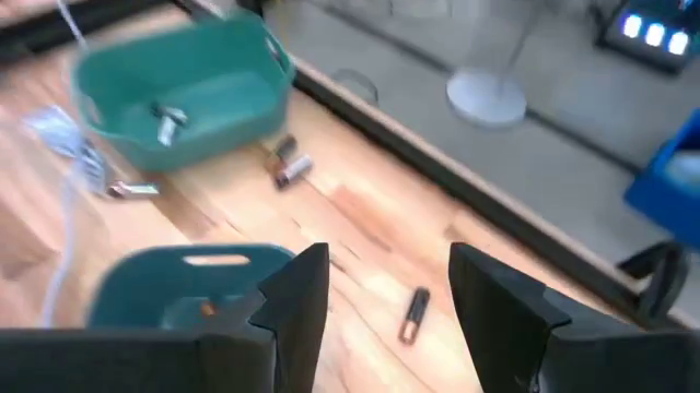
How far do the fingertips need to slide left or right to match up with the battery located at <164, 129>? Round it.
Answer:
Maybe 23 centimeters left.
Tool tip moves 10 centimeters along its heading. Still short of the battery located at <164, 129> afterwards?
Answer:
Yes
